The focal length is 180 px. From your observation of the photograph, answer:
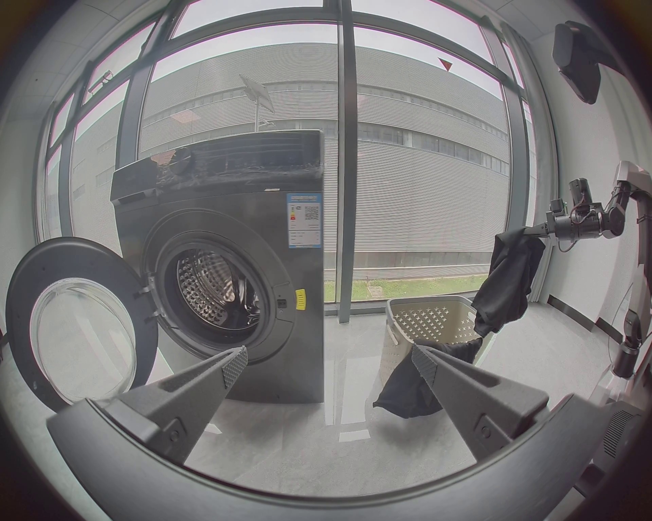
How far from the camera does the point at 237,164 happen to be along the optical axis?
0.293 meters

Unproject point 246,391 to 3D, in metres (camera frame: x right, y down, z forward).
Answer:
(-0.282, 0.467, 0.501)

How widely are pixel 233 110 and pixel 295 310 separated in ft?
3.593

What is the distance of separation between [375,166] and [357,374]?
105.1 centimetres

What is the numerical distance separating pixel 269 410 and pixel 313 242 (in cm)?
64.3

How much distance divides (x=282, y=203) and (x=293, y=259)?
11.6cm

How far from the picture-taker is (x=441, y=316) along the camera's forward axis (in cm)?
66.6

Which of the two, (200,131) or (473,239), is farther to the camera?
(473,239)

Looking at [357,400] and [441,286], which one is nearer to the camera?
[357,400]

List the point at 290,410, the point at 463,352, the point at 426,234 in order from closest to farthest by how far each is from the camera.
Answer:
the point at 463,352 → the point at 290,410 → the point at 426,234

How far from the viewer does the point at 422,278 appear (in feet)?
3.840

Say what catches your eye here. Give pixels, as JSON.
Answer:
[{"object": "drum", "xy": [211, 288]}]

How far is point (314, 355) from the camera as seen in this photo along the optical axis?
0.459 m

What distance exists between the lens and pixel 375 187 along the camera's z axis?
925 millimetres

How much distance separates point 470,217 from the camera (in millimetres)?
1037

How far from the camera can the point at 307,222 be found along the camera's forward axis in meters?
0.346

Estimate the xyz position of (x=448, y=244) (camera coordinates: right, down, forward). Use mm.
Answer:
(871, -111, 1097)

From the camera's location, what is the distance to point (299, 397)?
52.4cm
